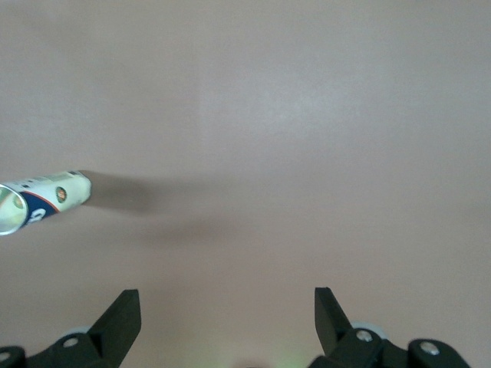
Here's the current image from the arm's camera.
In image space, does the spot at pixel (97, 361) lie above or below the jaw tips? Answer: In the image, the spot at pixel (97, 361) is below the jaw tips.
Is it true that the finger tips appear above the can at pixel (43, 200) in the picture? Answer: No.
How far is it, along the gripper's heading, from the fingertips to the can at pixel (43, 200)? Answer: Approx. 305 mm.
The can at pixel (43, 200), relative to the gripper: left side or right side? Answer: Left, judging by the image.
